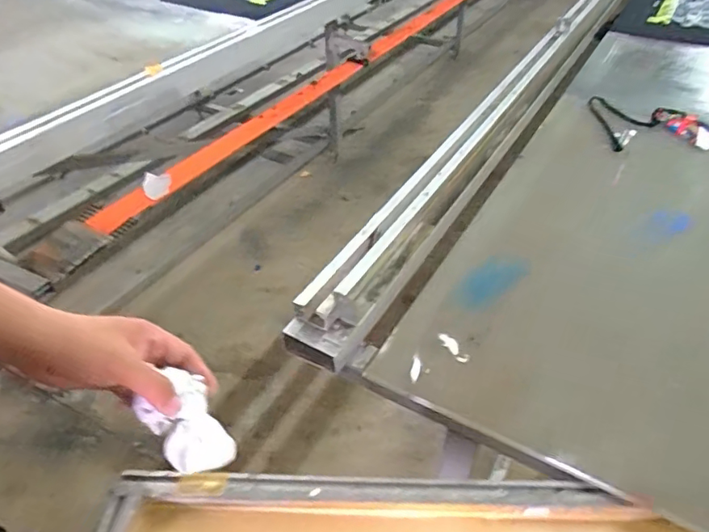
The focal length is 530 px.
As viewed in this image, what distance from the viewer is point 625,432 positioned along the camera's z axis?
0.60m

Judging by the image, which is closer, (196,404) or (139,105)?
(196,404)

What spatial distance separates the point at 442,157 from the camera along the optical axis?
918mm

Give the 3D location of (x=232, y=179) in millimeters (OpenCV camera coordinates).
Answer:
(-560, -396, 2492)

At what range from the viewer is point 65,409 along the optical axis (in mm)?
1561

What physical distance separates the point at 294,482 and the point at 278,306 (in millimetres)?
1345

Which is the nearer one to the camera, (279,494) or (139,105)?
(279,494)

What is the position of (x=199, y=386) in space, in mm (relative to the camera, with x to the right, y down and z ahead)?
(-142, 110, 488)

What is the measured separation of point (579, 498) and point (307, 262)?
5.591 ft

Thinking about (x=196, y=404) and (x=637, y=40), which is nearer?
(x=196, y=404)

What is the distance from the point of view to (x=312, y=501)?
51.6 cm

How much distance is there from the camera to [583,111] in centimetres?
115.5

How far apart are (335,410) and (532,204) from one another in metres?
0.88

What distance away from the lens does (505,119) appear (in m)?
1.09

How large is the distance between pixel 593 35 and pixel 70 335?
1742 millimetres

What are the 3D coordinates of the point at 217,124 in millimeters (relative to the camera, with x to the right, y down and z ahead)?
(-702, -723, 2785)

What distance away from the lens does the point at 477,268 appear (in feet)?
2.54

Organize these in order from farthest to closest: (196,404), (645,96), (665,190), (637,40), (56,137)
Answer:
1. (637,40)
2. (645,96)
3. (56,137)
4. (665,190)
5. (196,404)

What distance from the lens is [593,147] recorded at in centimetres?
103.0

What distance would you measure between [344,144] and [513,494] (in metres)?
2.36

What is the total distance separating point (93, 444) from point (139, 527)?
1.15 m

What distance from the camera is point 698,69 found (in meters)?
1.35

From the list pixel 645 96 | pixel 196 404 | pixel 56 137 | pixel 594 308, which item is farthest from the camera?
pixel 645 96
